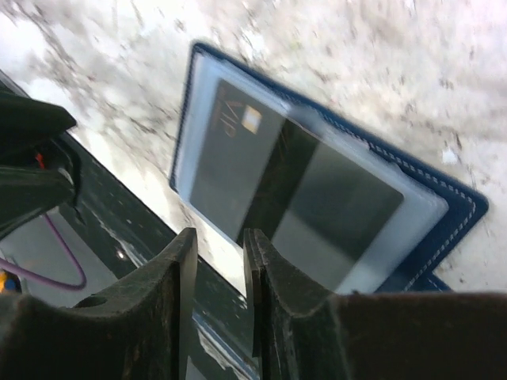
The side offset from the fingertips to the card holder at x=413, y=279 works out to 8 cm right.
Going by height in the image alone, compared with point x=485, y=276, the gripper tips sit higher.
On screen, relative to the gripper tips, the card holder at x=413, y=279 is lower.
